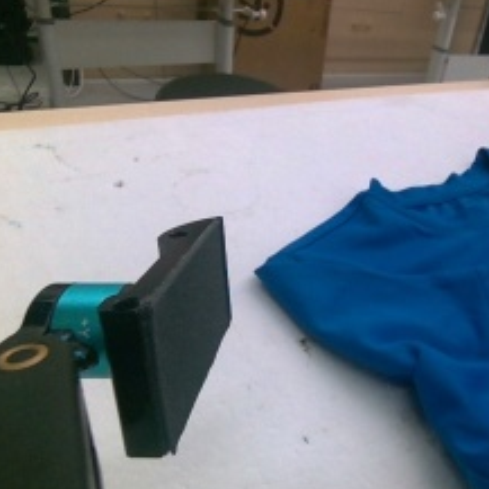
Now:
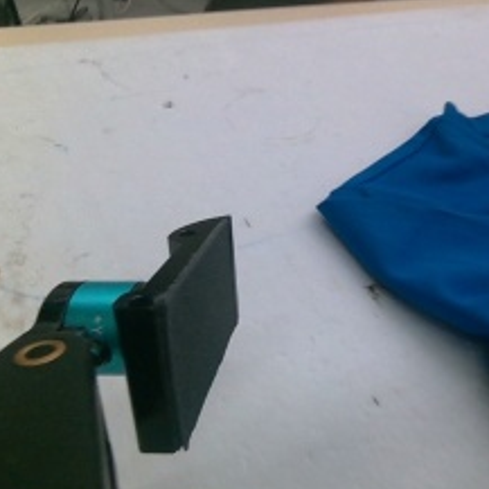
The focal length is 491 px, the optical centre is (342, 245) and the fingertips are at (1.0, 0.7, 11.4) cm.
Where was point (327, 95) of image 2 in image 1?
[266, 174]
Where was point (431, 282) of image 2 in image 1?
[355, 333]
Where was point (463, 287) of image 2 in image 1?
[382, 335]
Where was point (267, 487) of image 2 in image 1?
out of view
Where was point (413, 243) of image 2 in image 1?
[340, 299]
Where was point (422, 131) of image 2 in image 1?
[350, 204]
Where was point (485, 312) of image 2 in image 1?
[400, 355]
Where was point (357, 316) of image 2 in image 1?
[289, 366]
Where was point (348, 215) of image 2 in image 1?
[282, 278]
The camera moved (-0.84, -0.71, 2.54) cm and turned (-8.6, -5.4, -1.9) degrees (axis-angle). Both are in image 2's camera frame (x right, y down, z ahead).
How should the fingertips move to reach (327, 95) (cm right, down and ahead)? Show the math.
In image 1: (266, 174)
Lens distortion: small, but the parallax is too slight for a reliable depth
Estimated depth ≈ 28.6 cm
Right of the camera = (x - centre x) × depth / focal length = (327 - 342) × 28.6 / 491 = -0.9 cm
Down from the camera = (y - centre y) × depth / focal length = (95 - 245) × 28.6 / 491 = -8.7 cm
Offset = (right, down, depth) - fingertips = (-0.9, -8.7, 28.6) - (1.0, 0.7, 11.4) = (-1.9, -9.4, 17.2) cm
Would closing now pinch that exact spot? no
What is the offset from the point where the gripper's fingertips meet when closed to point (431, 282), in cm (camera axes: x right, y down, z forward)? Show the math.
In image 1: (355, 333)
Lens distortion: small
Without the rotation = (355, 333) rotated by (8.6, 5.4, 1.9) degrees = (399, 260)
Disparity in x = 399 - 431 = -32 px
Pixels from centre = 399 - 342 = 57 px
Depth = (focal length × move right - pixels from centre × move ahead) / disparity = (491 × (-0.84) - 57 × 2.54) / (-32) = (-412.44 - 144.78) / (-32) = -557.22 / (-32) = 17.4 cm
Right of the camera = (x - centre x) × depth / focal length = (431 - 342) × 17.4 / 491 = 3.2 cm
Down from the camera = (y - centre y) × depth / focal length = (282 - 245) × 17.4 / 491 = 1.3 cm
Offset = (right, down, depth) - fingertips = (3.2, 1.3, 17.4) - (1.0, 0.7, 11.4) = (2.2, 0.6, 6.0) cm
Would closing now pinch that exact spot? no
